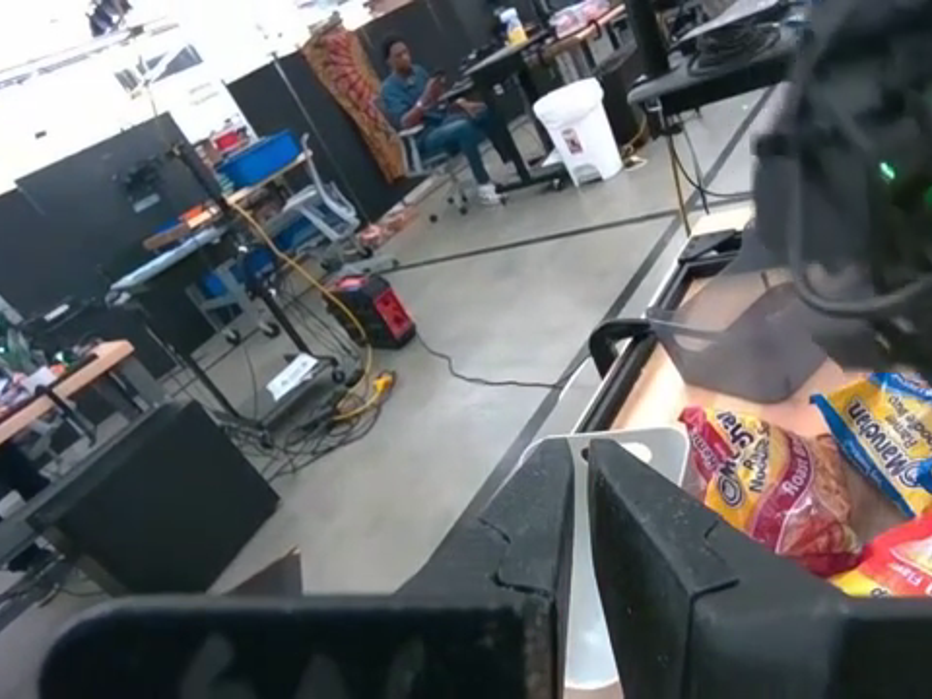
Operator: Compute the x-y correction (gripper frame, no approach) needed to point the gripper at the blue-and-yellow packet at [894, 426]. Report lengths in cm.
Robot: Right by 24.6 centimetres, then down by 13.8 centimetres.
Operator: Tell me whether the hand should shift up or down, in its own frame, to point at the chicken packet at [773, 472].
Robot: Down.
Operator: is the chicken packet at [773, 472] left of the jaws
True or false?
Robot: False.
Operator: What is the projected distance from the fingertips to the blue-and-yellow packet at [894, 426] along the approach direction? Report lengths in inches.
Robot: Approx. 11.6 inches.
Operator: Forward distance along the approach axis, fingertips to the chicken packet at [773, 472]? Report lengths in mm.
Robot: Approx. 262 millimetres.
